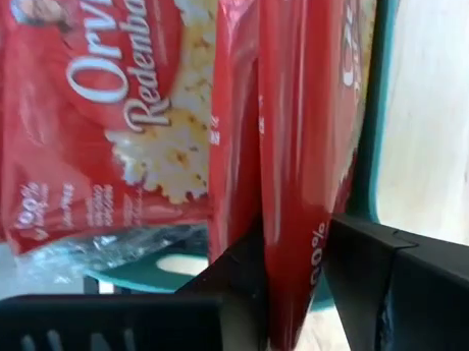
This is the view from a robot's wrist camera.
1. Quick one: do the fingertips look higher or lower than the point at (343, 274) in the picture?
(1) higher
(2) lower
(1)
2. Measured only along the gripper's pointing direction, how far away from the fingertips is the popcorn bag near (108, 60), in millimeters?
17 millimeters
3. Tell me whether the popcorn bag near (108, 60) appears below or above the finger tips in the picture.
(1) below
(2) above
(2)
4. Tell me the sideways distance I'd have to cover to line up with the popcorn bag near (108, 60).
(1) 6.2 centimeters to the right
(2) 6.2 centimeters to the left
(2)
